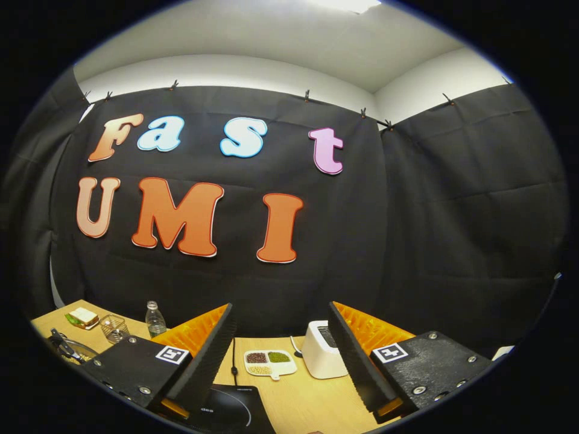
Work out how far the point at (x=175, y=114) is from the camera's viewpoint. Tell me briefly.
Roughly 0.627 metres from the viewpoint.
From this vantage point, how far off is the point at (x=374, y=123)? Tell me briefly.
Estimated at 0.945 metres.
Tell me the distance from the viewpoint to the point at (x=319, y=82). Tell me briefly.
Approximately 1.502 metres.
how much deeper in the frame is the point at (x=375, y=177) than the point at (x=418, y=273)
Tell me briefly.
Roughly 0.222 metres farther from the camera.
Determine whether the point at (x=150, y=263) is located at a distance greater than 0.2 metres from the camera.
yes
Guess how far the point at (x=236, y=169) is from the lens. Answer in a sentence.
It's 0.652 metres away.
